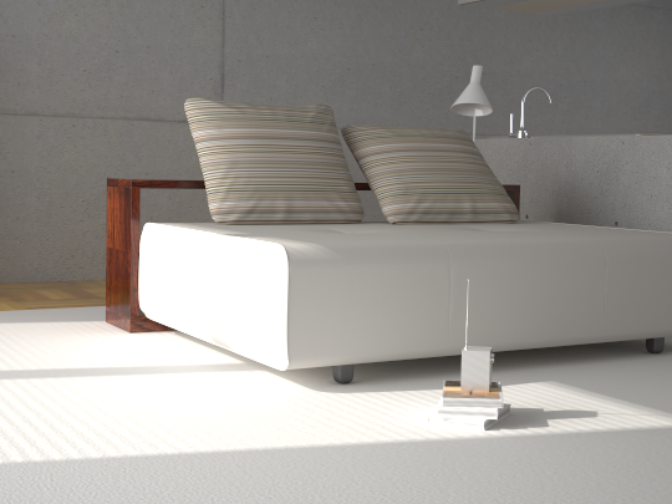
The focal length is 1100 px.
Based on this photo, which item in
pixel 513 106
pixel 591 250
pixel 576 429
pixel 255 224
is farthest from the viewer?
pixel 513 106

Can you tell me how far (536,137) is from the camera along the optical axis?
23.4ft

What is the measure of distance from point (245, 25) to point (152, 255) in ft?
11.0

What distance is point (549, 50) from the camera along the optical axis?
9214mm

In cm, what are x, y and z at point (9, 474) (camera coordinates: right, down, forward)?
(-82, 56, 288)

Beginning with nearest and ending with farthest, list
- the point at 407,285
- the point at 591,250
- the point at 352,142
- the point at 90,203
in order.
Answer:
the point at 407,285 → the point at 591,250 → the point at 352,142 → the point at 90,203

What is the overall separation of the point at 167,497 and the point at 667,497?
1.21 m

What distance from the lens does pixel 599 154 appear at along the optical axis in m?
6.42

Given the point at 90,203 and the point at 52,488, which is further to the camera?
the point at 90,203

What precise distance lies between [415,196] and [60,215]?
9.80ft

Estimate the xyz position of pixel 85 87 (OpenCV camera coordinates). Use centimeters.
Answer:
(-166, -110, 746)

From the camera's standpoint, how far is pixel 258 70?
8.01 metres

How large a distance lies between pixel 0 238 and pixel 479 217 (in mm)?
3348

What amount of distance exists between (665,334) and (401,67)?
4363mm

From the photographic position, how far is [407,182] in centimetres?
548

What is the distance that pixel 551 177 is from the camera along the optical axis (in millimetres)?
6820

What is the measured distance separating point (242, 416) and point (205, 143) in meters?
2.01

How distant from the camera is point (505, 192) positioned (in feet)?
18.9

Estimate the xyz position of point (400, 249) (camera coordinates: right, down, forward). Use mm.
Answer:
(238, -10, 4055)

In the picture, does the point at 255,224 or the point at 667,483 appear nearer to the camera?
the point at 667,483

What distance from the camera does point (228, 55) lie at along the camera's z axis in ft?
25.9

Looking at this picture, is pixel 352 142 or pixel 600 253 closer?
pixel 600 253

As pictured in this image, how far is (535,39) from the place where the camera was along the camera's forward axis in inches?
360
